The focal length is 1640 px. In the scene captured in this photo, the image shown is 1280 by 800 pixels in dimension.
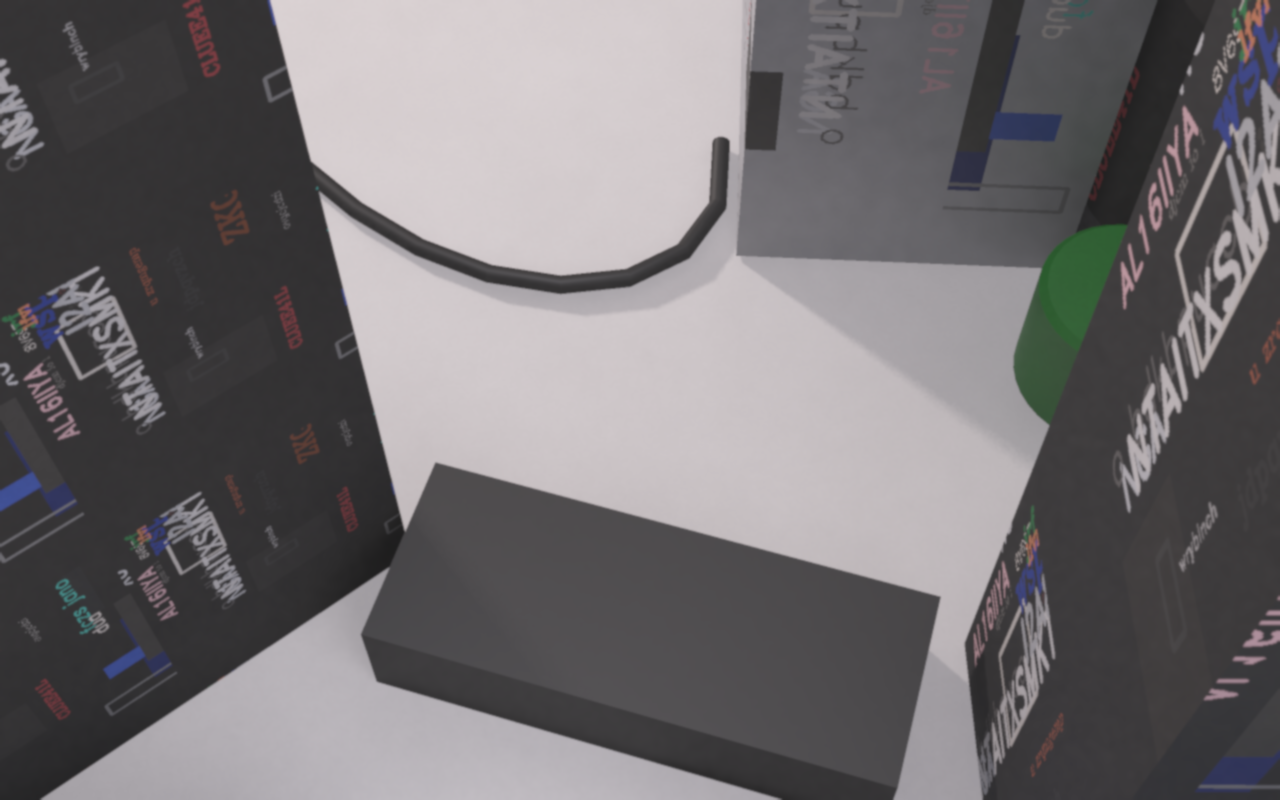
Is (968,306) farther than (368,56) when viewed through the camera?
No

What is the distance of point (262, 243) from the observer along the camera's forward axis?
0.213 meters

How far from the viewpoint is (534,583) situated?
0.273 metres

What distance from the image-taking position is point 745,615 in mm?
270

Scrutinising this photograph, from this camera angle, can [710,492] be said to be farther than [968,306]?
No

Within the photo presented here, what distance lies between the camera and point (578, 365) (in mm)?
321

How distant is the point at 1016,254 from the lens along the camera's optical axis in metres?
0.330

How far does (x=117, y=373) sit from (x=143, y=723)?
0.292 ft

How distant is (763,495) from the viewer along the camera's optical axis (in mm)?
305

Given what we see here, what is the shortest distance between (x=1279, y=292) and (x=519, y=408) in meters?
0.189

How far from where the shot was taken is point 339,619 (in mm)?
291

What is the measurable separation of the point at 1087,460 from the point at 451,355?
0.489ft

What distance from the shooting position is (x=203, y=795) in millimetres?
274

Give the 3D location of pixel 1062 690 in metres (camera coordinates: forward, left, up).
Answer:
(0.220, -0.057, -0.039)

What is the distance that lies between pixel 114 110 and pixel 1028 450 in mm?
189

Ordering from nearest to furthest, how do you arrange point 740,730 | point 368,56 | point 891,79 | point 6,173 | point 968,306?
point 6,173
point 740,730
point 891,79
point 968,306
point 368,56

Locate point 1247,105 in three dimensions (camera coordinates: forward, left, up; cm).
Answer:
(15.3, -5.7, 2.7)

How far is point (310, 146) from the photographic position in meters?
0.352

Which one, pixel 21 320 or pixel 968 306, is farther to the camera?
pixel 968 306

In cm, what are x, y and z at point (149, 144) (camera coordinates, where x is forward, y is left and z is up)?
(18.8, 5.6, 2.9)

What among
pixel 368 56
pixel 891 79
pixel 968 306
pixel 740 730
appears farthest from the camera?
pixel 368 56

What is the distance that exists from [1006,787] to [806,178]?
0.121m

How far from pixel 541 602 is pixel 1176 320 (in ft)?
0.425
